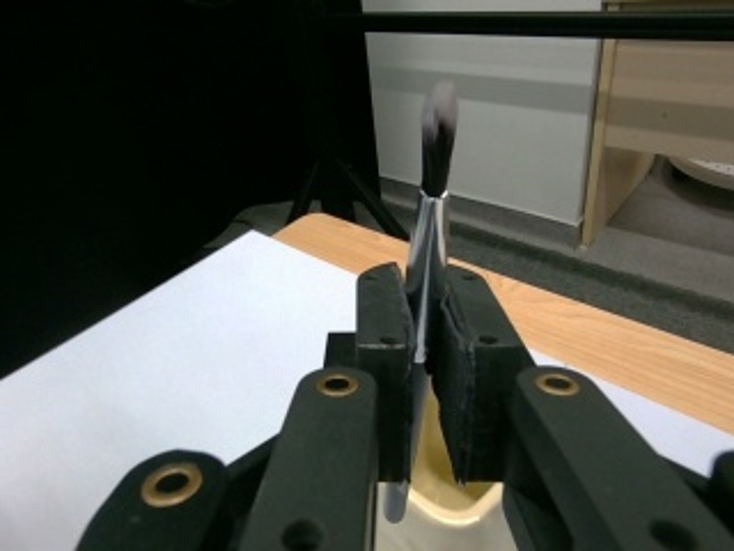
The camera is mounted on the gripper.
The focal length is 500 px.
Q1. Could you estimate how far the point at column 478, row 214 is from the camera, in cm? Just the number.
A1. 167.6

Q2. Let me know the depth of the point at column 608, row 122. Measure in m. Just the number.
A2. 1.270

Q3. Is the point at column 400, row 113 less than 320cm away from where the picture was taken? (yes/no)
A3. yes

